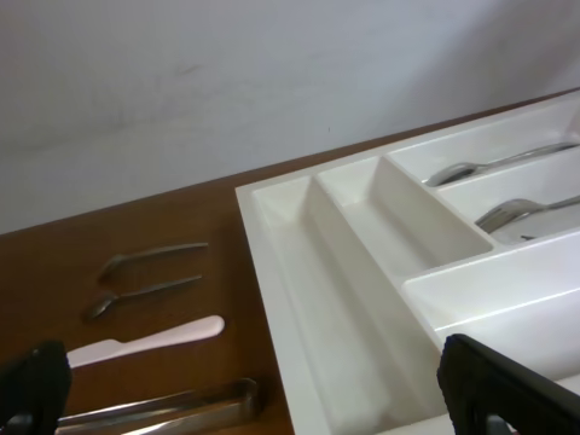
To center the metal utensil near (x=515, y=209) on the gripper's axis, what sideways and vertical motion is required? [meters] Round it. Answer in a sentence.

The in-plane displacement from the gripper axis to the metal utensil near (x=515, y=209) amounts to 0.25 meters to the right and 0.08 meters down.

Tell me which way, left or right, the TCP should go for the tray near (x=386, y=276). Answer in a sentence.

The tray near (x=386, y=276) lies to the gripper's right.

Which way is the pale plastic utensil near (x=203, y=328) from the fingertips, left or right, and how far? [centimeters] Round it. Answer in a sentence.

The left/right displacement of the pale plastic utensil near (x=203, y=328) relative to the tool tip is 5 centimeters to the left.

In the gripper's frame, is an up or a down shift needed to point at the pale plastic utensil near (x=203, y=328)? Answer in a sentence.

To aim directly at the pale plastic utensil near (x=203, y=328), the end effector must shift, in its own frame, down.

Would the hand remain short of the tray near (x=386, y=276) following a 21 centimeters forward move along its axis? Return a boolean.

false

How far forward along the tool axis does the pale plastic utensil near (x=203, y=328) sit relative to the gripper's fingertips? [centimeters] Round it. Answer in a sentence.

The axial distance from the jaws to the pale plastic utensil near (x=203, y=328) is 19 centimeters.

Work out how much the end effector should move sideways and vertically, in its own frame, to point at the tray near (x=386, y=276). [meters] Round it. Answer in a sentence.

To line the gripper up with the tray near (x=386, y=276) in its own frame, it should move 0.09 meters to the right and 0.09 meters down.

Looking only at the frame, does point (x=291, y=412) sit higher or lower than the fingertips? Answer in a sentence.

Point (x=291, y=412) is lower in the frame.

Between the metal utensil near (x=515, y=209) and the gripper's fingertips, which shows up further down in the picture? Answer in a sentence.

In the picture, the gripper's fingertips appear further down.

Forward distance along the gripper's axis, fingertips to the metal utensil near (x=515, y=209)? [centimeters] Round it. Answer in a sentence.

Along the gripper's pointing direction, the metal utensil near (x=515, y=209) lies ahead of the fingertips by 27 centimeters.

